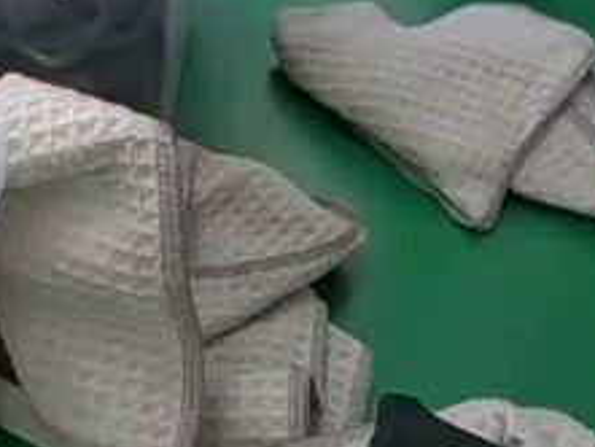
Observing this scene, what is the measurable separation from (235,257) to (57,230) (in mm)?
130

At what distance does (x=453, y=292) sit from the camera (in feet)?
1.381

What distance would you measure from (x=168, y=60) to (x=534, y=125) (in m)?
0.180

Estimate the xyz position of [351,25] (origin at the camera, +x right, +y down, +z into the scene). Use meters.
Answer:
(0.026, -0.108, 0.510)

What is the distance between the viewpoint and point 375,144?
19.05 inches

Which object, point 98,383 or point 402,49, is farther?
point 402,49

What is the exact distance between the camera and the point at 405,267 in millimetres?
428

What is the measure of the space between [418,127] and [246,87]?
113 millimetres

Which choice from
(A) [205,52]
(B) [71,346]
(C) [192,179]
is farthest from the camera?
(A) [205,52]

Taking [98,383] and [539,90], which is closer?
[98,383]

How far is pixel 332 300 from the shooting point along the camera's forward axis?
40.7cm

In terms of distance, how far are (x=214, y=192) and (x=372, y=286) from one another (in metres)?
0.088

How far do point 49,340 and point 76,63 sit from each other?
12.7cm

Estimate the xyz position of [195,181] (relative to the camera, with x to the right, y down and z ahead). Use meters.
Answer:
(-0.045, -0.018, 0.380)

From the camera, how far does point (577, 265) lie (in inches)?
17.42

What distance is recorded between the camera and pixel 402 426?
0.329 feet

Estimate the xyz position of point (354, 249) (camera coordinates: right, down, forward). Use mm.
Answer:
(24, 13, 432)

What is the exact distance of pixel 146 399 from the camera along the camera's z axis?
0.890 feet

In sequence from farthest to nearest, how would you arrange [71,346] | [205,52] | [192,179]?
[205,52] → [192,179] → [71,346]

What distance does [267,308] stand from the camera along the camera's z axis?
369 mm

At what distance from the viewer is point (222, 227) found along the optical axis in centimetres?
37.9
